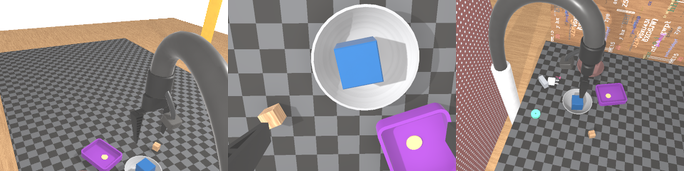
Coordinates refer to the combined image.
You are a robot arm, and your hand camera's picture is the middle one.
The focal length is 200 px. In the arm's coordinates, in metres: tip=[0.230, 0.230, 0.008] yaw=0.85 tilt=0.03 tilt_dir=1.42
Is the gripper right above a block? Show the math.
Block: pixel (358, 62)
Spot straight below the gripper: (355, 76)
Gap right in the picture ≈ 0.004 m
Gap up in the picture ≈ 0.015 m
Picture right, in the arm's axes = (cos(yaw), sin(yaw)) = (cos(0.85), sin(0.85)) = (0.660, 0.751)
Picture up, in the arm's axes = (-sin(yaw), cos(yaw)) = (-0.751, 0.660)
Move = gap right · picture right + gap up · picture up = 0.004 · (0.660, 0.751) + 0.015 · (-0.751, 0.660) = (-0.009, 0.013) m
Goal = tip + move = (0.230, 0.230) + (-0.009, 0.013) = (0.221, 0.243) m
Distance to move = √((-0.009)² + 0.013²) = 0.016 m
Lined up (within 0.02 m)? 0.016 < 0.02, so yes
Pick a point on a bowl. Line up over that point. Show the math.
Bowl: pixel (391, 51)
Spot straight below the gripper: (355, 76)
Gap right in the picture ≈ 0.047 m
Gap up in the picture ≈ 0.019 m
Picture right, in the arm's axes = (cos(yaw), sin(yaw)) = (cos(0.85), sin(0.85)) = (0.660, 0.751)
Picture up, in the arm's axes = (-sin(yaw), cos(yaw)) = (-0.751, 0.660)
Move = gap right · picture right + gap up · picture up = 0.047 · (0.660, 0.751) + 0.019 · (-0.751, 0.660) = (0.017, 0.048) m
Goal = tip + move = (0.230, 0.230) + (0.017, 0.048) = (0.247, 0.278) m
Distance to move = √(0.017² + 0.048²) = 0.051 m
Already lined up (within 0.02 m)? 0.051 ≥ 0.02, so no
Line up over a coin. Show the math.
Coin: pixel (414, 142)
Spot straight below the gripper: (355, 76)
Gap right in the picture ≈ 0.087 m
Gap up in the picture ≈ -0.119 m
Picture right, in the arm's axes = (cos(yaw), sin(yaw)) = (cos(0.85), sin(0.85)) = (0.660, 0.751)
Picture up, in the arm's axes = (-sin(yaw), cos(yaw)) = (-0.751, 0.660)
Move = gap right · picture right + gap up · picture up = 0.087 · (0.660, 0.751) + (-0.119) · (-0.751, 0.660) = (0.147, -0.013) m
Goal = tip + move = (0.230, 0.230) + (0.147, -0.013) = (0.377, 0.217) m
Distance to move = √(0.147² + (-0.013)²) = 0.148 m
Already lined up (within 0.02 m)? 0.148 ≥ 0.02, so no
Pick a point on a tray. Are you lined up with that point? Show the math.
Tray: pixel (424, 159)
Spot straight below the gripper: (355, 76)
Gap right in the picture ≈ 0.106 m
Gap up in the picture ≈ -0.151 m
Picture right, in the arm's axes = (cos(yaw), sin(yaw)) = (cos(0.85), sin(0.85)) = (0.660, 0.751)
Picture up, in the arm's axes = (-sin(yaw), cos(yaw)) = (-0.751, 0.660)
Move = gap right · picture right + gap up · picture up = 0.106 · (0.660, 0.751) + (-0.151) · (-0.751, 0.660) = (0.183, -0.020) m
Goal = tip + move = (0.230, 0.230) + (0.183, -0.020) = (0.413, 0.210) m
Distance to move = √(0.183² + (-0.020)²) = 0.184 m
Lined up (within 0.02 m)? 0.184 ≥ 0.02, so no
